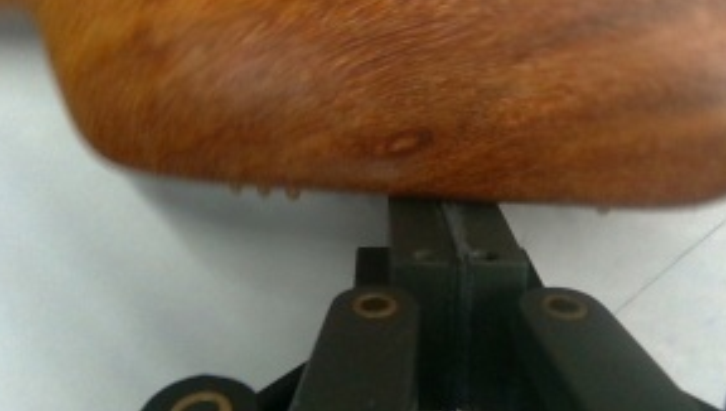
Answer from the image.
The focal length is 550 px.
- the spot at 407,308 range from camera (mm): 71
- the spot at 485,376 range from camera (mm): 79
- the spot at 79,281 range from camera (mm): 137
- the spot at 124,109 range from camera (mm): 83
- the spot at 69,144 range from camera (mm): 138
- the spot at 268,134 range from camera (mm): 96
